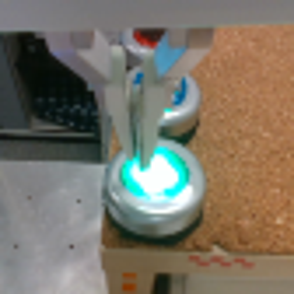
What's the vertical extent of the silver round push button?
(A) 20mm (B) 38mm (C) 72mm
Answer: (B)
